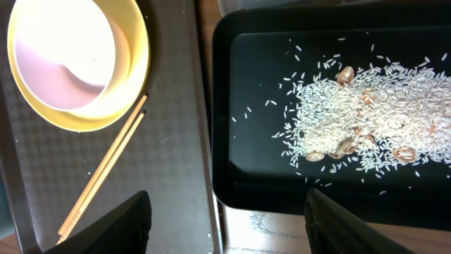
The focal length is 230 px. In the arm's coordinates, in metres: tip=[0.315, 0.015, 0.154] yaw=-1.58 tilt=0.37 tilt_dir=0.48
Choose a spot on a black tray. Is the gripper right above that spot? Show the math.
Black tray: at (257, 183)
Going straight down, the gripper lands at: (250, 142)
Gap right in the picture ≈ 0.008 m
Gap up in the picture ≈ -0.047 m
Picture right, in the arm's axes = (cos(yaw), sin(yaw)) = (cos(-1.58), sin(-1.58)) = (-0.009, -1.000)
Picture up, in the arm's axes = (-sin(yaw), cos(yaw)) = (1.000, -0.009)
Move = gap right × picture right + gap up × picture up = 0.008 × (-0.009, -1.000) + (-0.047) × (1.000, -0.009) = (-0.047, -0.008) m
Goal = tip + move = (0.315, 0.015) + (-0.047, -0.008) = (0.268, 0.007) m
Length of the move = √((-0.047)² + (-0.008)²) = 0.048 m
Lined up (within 0.02 m)? 0.048 ≥ 0.02, so no
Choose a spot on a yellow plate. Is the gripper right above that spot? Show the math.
Yellow plate: at (121, 10)
Going straight down, the gripper lands at: (250, 142)
Gap right in the picture ≈ -0.141 m
Gap up in the picture ≈ 0.145 m
Picture right, in the arm's axes = (cos(yaw), sin(yaw)) = (cos(-1.58), sin(-1.58)) = (-0.009, -1.000)
Picture up, in the arm's axes = (-sin(yaw), cos(yaw)) = (1.000, -0.009)
Move = gap right × picture right + gap up × picture up = -0.141 × (-0.009, -1.000) + 0.145 × (1.000, -0.009) = (0.146, 0.140) m
Goal = tip + move = (0.315, 0.015) + (0.146, 0.140) = (0.461, 0.155) m
Length of the move = √(0.146² + 0.140²) = 0.202 m
Lined up (within 0.02 m)? 0.202 ≥ 0.02, so no
